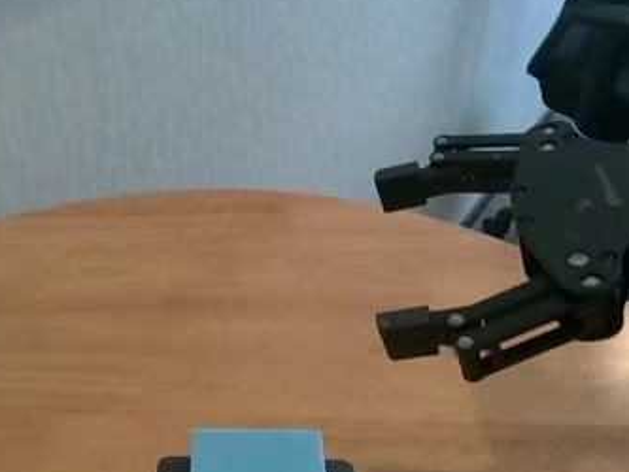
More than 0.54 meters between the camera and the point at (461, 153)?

No.

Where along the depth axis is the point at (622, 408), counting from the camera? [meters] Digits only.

0.363

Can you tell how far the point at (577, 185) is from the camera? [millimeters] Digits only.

272

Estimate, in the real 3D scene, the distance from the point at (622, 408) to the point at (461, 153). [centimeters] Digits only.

15.1

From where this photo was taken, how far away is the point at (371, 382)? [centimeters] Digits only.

37.6

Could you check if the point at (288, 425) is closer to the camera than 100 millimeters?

No.

